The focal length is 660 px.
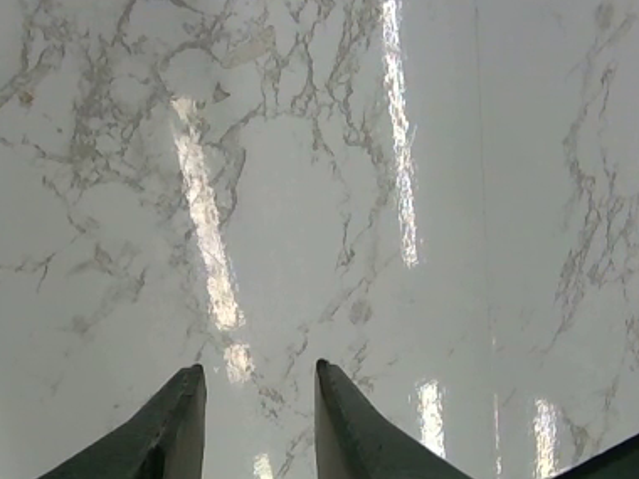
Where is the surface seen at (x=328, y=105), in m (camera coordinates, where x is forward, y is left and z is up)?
(0.290, -0.003, 0.057)

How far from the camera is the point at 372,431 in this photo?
4.00 inches

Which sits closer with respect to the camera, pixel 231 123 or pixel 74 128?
pixel 74 128

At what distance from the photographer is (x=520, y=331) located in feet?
1.261

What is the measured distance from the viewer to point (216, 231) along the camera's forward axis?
27.9 centimetres

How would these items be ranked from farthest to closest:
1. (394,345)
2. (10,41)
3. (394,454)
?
(394,345) > (10,41) > (394,454)

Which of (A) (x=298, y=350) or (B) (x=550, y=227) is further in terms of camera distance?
(B) (x=550, y=227)

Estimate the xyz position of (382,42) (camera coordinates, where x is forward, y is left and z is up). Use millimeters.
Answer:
(296, -27, 85)

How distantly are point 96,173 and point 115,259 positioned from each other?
0.035 metres

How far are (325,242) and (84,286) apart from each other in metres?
0.110

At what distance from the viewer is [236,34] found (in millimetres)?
264

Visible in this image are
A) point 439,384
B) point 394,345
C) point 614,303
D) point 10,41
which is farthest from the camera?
point 614,303

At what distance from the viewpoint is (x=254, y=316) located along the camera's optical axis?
0.978ft

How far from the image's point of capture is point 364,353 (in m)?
0.334

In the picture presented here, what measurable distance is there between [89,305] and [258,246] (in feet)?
0.250

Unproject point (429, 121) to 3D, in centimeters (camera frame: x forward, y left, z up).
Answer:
(31.8, -5.1, 5.4)

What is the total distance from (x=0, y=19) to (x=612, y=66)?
11.74 inches

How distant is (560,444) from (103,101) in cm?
35.3

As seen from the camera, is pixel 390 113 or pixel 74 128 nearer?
pixel 74 128

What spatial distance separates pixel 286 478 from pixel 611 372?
0.232 m

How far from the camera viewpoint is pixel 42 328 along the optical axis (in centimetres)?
25.3

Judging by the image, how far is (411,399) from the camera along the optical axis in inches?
14.06

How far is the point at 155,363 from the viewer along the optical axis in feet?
0.919
